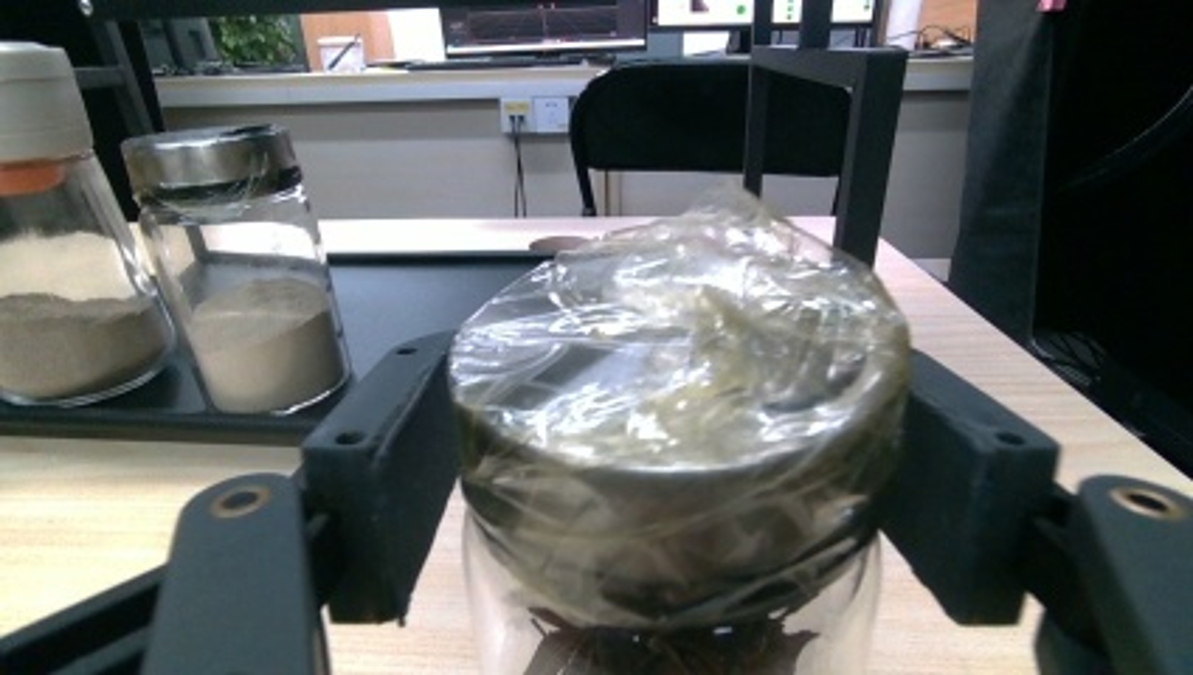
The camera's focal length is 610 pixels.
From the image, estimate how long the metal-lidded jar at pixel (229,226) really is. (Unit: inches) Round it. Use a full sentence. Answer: The span of the metal-lidded jar at pixel (229,226) along its longest direction is 4 in.
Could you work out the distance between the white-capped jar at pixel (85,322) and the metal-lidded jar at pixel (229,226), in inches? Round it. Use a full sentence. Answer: Going straight from the white-capped jar at pixel (85,322) to the metal-lidded jar at pixel (229,226) covers 3 in.
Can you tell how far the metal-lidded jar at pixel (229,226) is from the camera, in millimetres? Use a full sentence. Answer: The range from the camera to the metal-lidded jar at pixel (229,226) is 212 mm.
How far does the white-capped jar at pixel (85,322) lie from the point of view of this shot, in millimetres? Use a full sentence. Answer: The white-capped jar at pixel (85,322) is at a depth of 241 mm.
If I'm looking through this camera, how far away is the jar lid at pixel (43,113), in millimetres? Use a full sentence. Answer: From the viewpoint of this photo, the jar lid at pixel (43,113) is 212 mm away.
